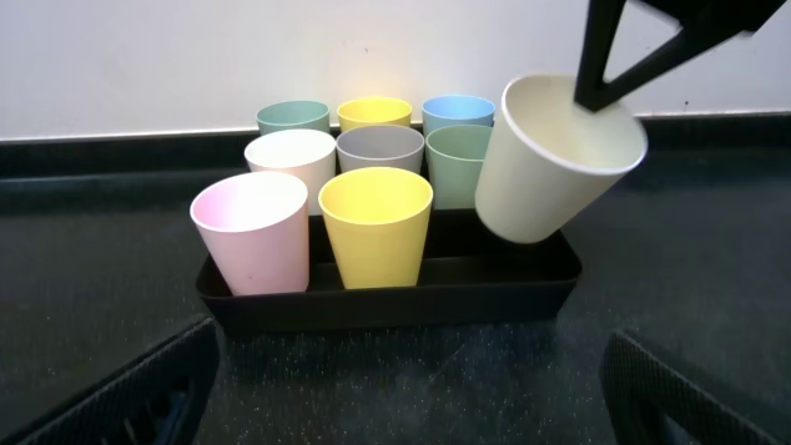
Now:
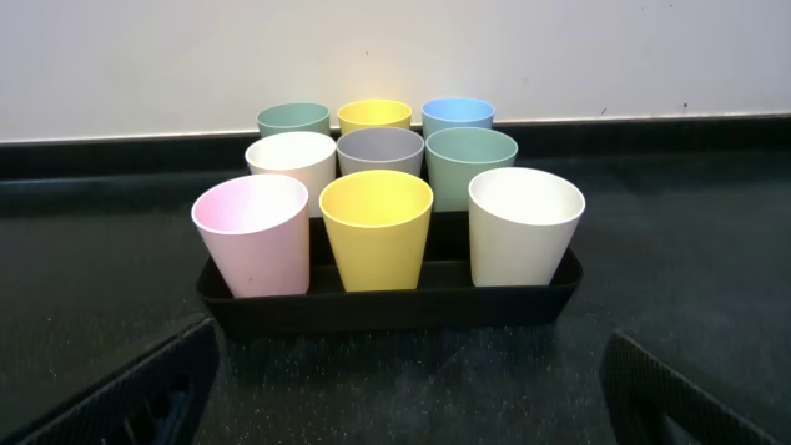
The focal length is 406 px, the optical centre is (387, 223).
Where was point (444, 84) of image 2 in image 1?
[444, 81]
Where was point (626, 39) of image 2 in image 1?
[627, 36]
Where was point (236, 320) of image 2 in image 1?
[236, 319]
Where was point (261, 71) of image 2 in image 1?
[260, 69]
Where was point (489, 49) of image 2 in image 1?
[489, 46]
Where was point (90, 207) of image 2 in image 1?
[89, 205]
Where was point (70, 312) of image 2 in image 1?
[69, 310]
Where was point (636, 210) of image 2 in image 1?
[637, 207]
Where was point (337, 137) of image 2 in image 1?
[337, 135]
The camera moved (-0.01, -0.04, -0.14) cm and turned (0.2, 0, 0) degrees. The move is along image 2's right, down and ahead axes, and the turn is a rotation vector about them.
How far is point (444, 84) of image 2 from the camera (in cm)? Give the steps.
Match in image 1: (444, 81)
Lens distortion: small
With the camera's turn undone = (444, 81) rotated by (-0.2, 0, 0) degrees = (444, 83)
Parallax in y = 83 - 84 = -1 px, too small to triangulate
Depth by eye ≈ 47.1 cm
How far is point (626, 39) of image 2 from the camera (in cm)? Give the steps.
Match in image 1: (627, 36)
Lens distortion: small
With the camera's turn undone = (627, 36) rotated by (-0.2, 0, 0) degrees = (627, 38)
Parallax in x = 627 - 626 = 1 px, too small to triangulate
Depth by eye ≈ 45.8 cm
